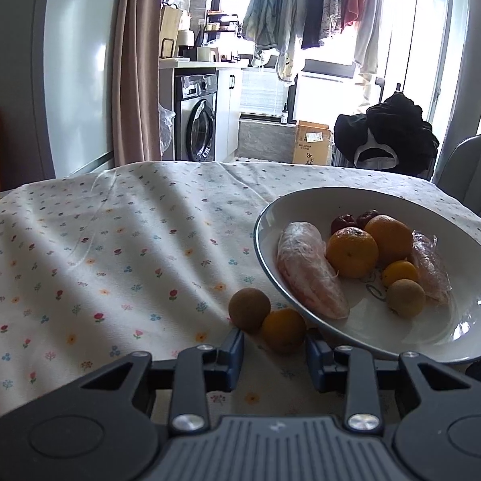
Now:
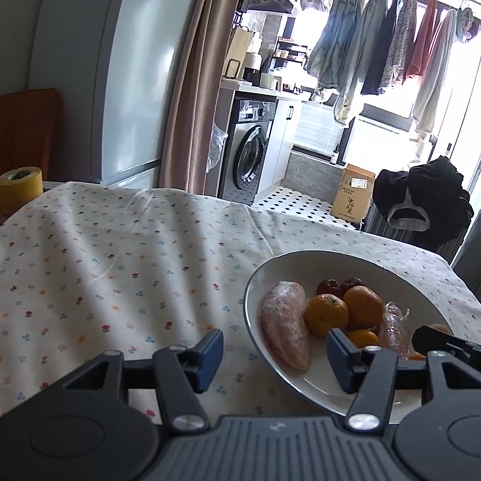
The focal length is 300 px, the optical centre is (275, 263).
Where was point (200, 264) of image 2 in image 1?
[189, 222]
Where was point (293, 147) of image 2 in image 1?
[241, 115]
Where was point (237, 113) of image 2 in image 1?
[180, 91]
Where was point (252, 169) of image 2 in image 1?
[205, 144]
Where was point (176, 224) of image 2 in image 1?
[149, 192]
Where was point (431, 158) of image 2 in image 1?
[383, 98]
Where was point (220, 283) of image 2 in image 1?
[217, 237]
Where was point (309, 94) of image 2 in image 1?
[247, 60]
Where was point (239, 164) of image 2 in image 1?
[192, 142]
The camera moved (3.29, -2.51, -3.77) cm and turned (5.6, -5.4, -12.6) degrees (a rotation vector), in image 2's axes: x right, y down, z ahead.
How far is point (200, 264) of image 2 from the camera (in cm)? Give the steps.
Same point in image 1: (189, 222)
Lens distortion: small
Corrected for the turn = (189, 222) rotated by (-5.6, 5.4, 12.6) degrees = (227, 238)
Parallax in x = 227 - 200 = 27 px
Pixels from centre = 227 - 275 = -48 px
Depth = (focal length × move right - pixels from centre × move ahead) / parallax = (300 × 3.29 - (-48) × (-3.77)) / 27 = (987 - 180.96) / 27 = 806.04 / 27 = 29.9 cm
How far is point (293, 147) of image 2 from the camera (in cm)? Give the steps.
Same point in image 1: (241, 115)
Lens distortion: too large to triangulate
Depth ≈ 268.8 cm
